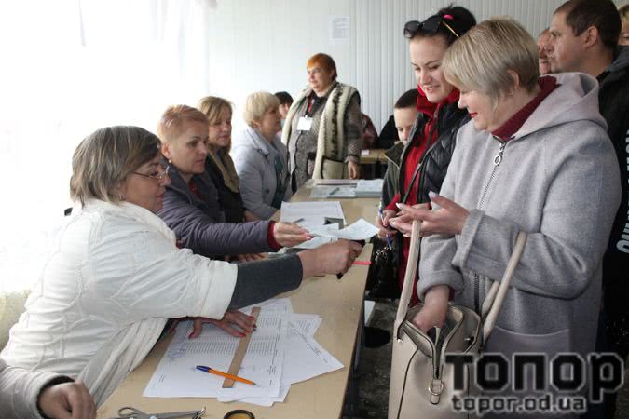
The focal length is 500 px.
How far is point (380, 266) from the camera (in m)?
2.092
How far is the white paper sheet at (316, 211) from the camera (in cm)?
286.3
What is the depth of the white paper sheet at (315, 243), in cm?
227.1
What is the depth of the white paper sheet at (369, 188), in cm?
343.8
